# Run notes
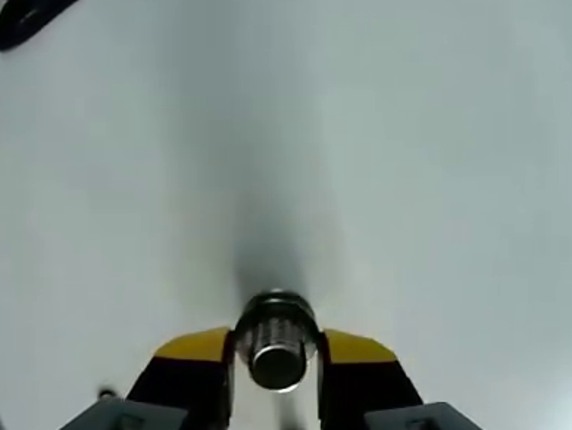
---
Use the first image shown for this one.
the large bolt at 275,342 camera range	9.8 centimetres
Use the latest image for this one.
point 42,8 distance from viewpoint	15.5 centimetres
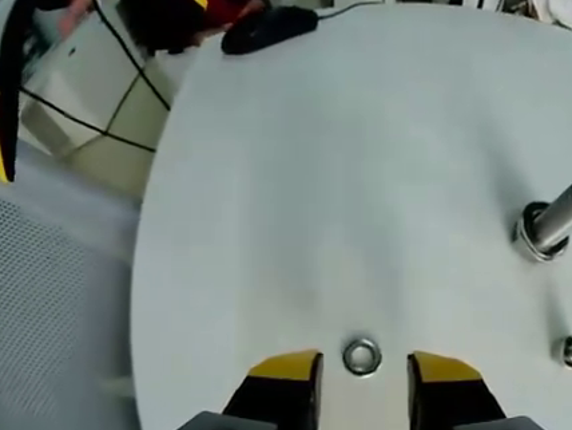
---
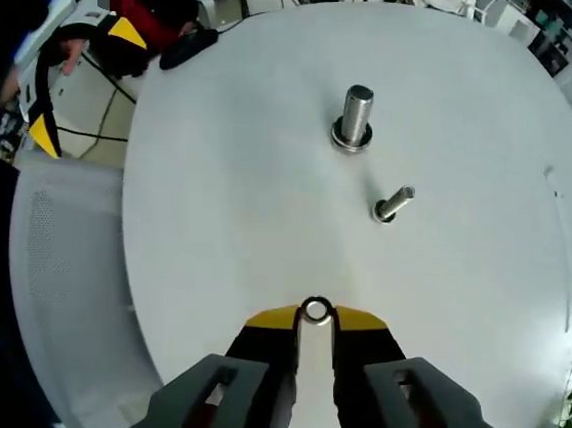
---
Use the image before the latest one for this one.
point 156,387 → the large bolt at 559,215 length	24.7 centimetres
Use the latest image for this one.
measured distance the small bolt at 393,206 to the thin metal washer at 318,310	8.2 centimetres
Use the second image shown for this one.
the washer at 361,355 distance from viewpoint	12.5 centimetres
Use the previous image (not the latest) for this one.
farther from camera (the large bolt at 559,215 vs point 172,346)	point 172,346
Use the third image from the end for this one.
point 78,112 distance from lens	16.4 centimetres
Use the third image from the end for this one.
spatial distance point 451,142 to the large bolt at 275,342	15.2 centimetres
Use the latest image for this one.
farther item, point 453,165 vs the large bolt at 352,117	point 453,165
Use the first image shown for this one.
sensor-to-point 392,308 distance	15.8 centimetres
